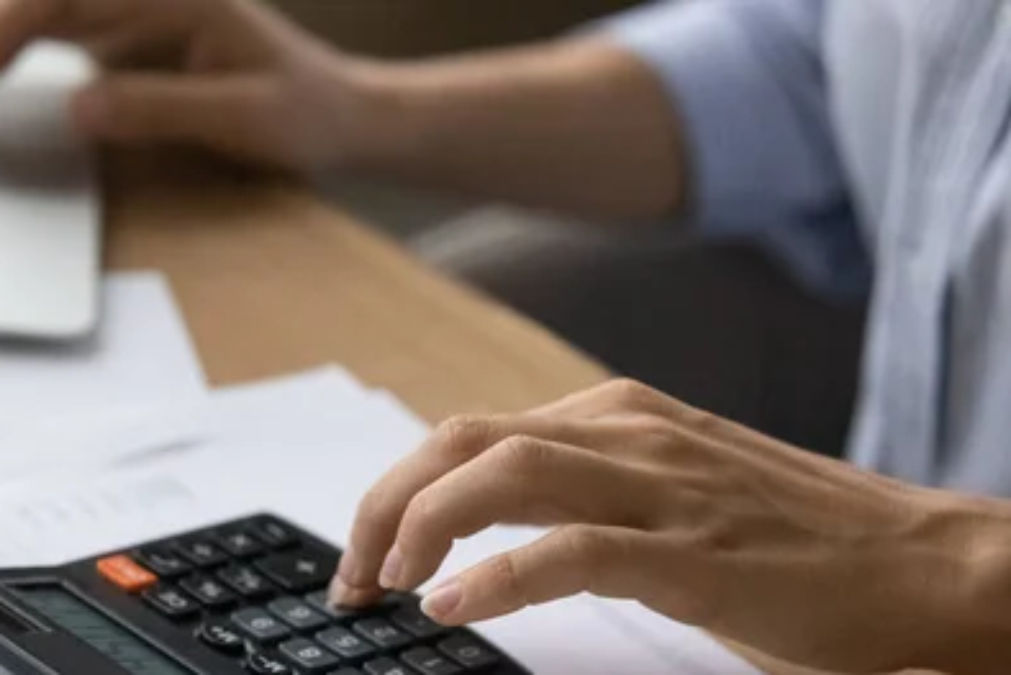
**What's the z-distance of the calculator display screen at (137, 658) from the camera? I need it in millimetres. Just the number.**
748

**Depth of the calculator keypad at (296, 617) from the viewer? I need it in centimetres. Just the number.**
77

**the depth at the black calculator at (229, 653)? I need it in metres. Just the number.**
0.76

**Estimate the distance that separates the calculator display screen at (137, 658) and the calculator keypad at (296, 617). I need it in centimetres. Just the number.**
5

